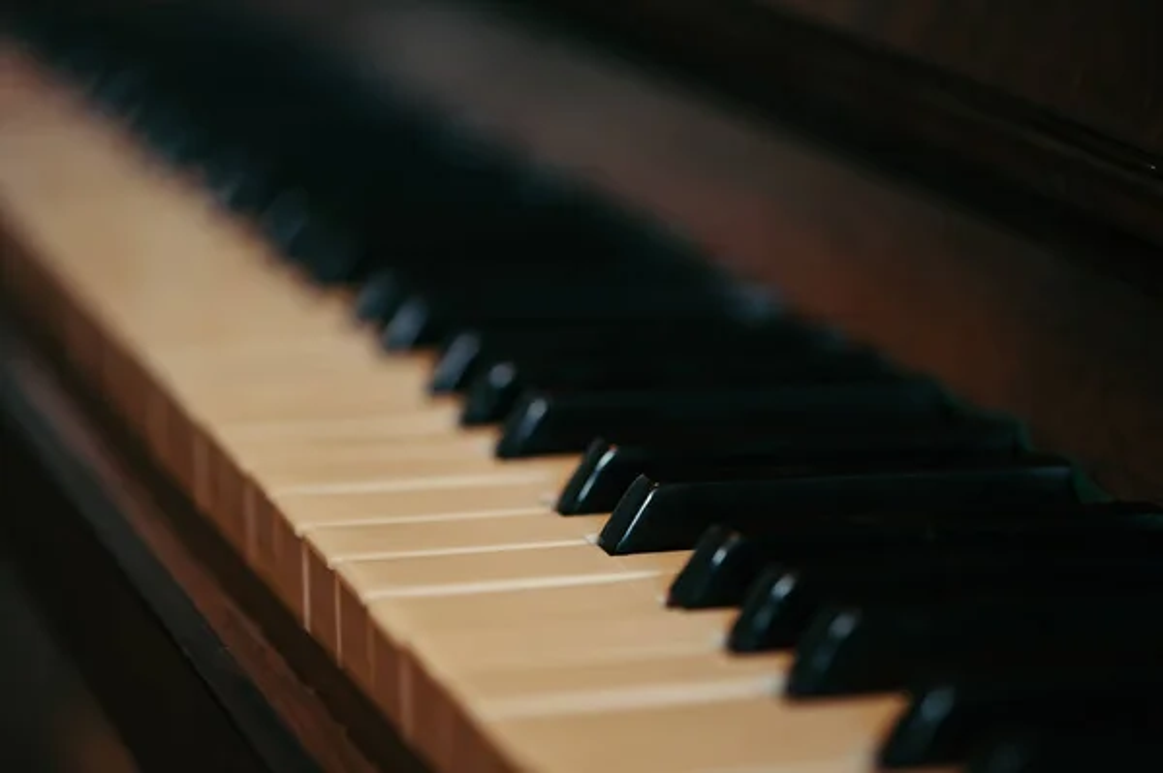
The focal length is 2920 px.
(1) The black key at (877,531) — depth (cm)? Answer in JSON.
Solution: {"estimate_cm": 48}
